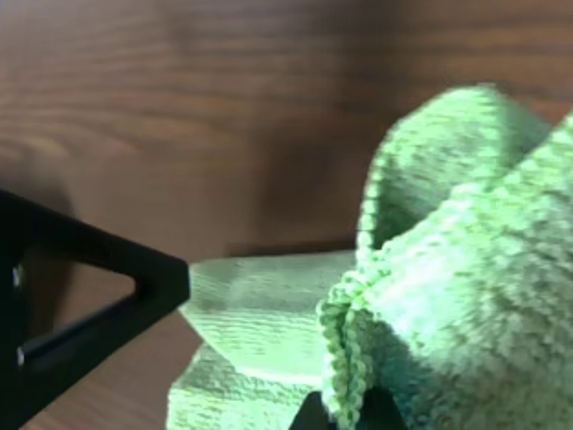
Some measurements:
Question: Answer this for the image: point (30, 223) closer to the camera than point (213, 22)?
Answer: Yes

Question: Point (381, 54) is how far from the camera?
Answer: About 25.6 cm

Question: Report the depth value at point (125, 245).
Answer: About 19.5 cm

